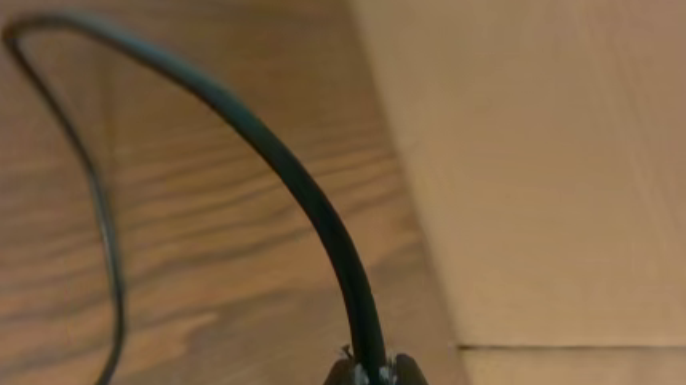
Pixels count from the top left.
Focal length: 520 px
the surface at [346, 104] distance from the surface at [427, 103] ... 56 millimeters
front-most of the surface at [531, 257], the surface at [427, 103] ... The surface at [531, 257]
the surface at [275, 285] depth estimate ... 309 millimeters
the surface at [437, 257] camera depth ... 368 millimeters
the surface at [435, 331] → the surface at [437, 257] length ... 52 millimeters
